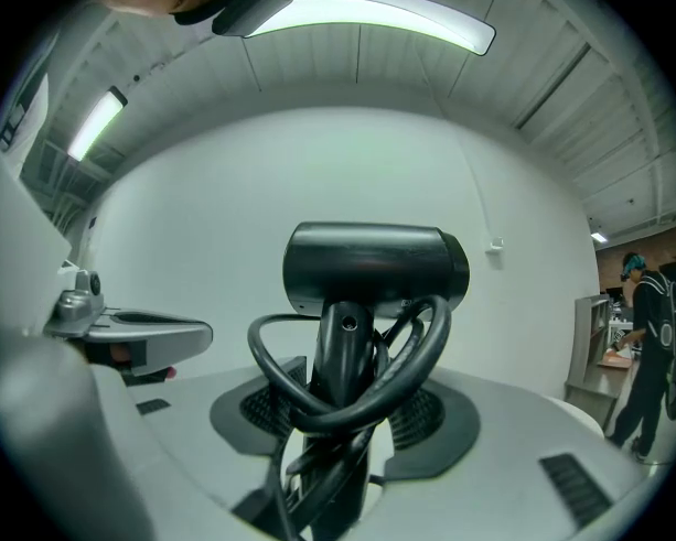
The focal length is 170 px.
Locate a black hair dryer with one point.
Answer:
(376,267)

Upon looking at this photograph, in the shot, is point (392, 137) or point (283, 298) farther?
point (392, 137)

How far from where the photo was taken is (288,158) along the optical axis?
671 millimetres

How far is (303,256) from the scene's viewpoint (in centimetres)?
10.2

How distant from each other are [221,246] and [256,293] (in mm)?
262

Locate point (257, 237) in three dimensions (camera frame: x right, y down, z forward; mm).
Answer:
(-317, -131, 612)

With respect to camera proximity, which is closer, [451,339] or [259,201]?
[451,339]

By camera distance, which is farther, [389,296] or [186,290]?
[186,290]

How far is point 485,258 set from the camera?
59.4cm

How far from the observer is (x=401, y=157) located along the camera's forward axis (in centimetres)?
67.6

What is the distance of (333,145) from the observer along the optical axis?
2.242ft

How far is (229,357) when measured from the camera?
0.545m

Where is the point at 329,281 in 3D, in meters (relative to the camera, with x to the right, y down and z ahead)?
(-0.005, 0.007, 0.101)

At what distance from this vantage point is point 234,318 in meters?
0.569

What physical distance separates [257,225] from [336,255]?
0.636 metres

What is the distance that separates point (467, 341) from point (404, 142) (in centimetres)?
97.2

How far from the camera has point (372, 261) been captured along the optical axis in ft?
0.317

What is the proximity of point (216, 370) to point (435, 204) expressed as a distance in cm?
116.3
